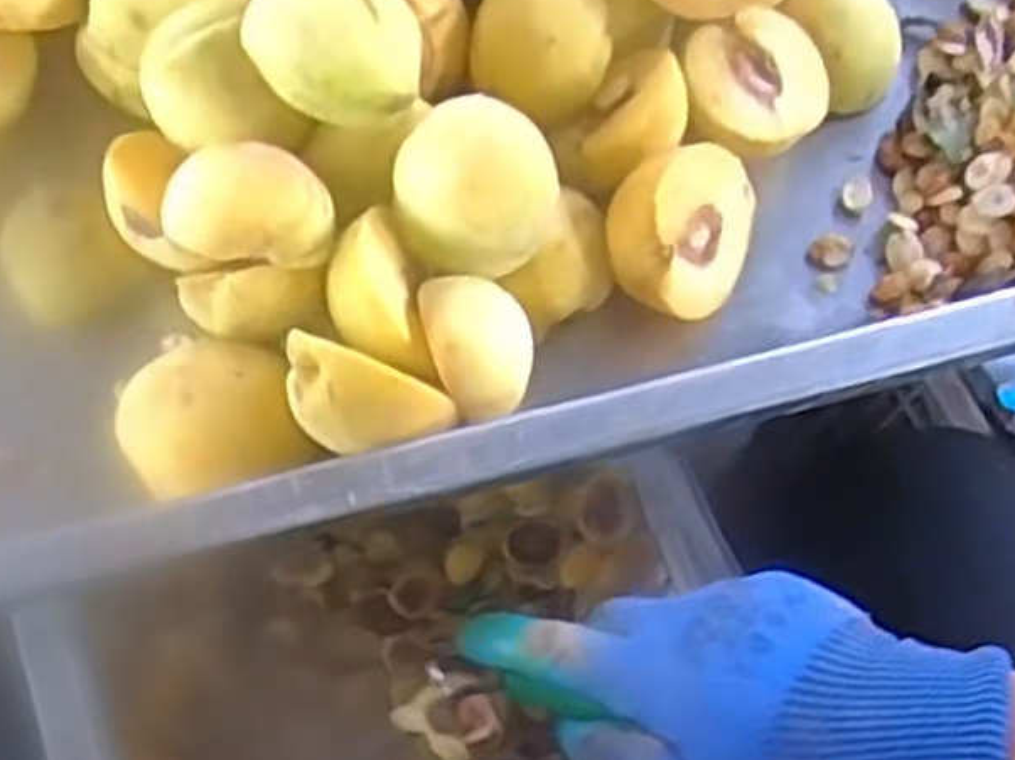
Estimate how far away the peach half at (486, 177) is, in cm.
46.7
